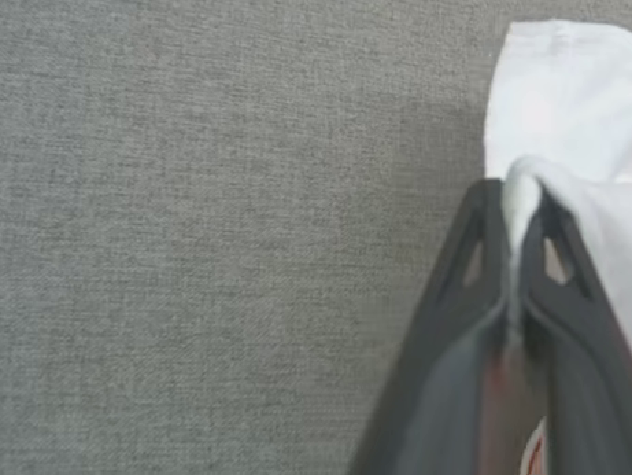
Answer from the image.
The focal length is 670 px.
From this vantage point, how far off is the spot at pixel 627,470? 6.0 centimeters
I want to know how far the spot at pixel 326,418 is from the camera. 19.4 centimeters
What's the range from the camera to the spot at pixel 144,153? 20.5 centimeters
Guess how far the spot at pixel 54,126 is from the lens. 20.4 centimeters
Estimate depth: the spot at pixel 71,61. 21.0 centimeters
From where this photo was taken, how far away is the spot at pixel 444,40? 23.4 centimeters
